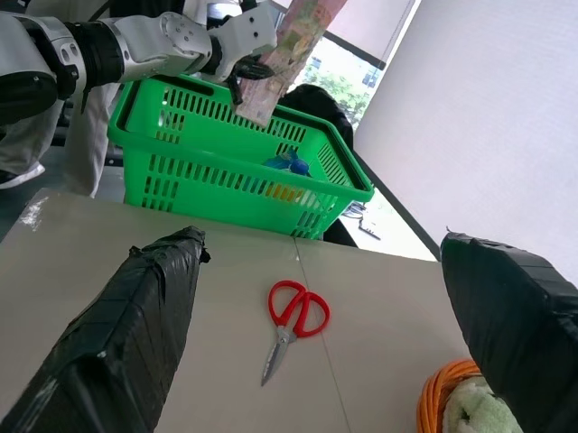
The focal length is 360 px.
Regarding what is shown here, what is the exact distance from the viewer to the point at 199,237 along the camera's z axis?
0.314ft

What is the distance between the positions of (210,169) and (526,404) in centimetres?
44.4

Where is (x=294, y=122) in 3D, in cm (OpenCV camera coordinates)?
(2.3, -20.5, 77.6)

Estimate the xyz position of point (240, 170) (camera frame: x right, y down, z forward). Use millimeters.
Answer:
(-57, -59, 465)

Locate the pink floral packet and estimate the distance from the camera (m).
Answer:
[286,47], 0.473 m

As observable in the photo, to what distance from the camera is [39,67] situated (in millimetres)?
264

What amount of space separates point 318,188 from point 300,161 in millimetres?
209

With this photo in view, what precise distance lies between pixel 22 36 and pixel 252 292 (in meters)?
0.347

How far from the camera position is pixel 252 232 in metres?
0.565

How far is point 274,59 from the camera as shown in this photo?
485mm

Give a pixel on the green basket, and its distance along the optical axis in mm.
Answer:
(237, 174), 490 mm

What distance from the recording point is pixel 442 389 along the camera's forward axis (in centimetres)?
37.6

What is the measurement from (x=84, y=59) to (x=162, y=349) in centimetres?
31.1

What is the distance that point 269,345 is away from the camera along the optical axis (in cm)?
40.8

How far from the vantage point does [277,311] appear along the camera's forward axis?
45.5cm

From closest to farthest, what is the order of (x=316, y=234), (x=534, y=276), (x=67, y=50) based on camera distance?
(x=534, y=276) → (x=67, y=50) → (x=316, y=234)

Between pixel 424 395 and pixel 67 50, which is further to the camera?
pixel 424 395

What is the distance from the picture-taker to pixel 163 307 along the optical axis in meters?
0.072

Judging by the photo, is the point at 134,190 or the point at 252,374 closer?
the point at 252,374
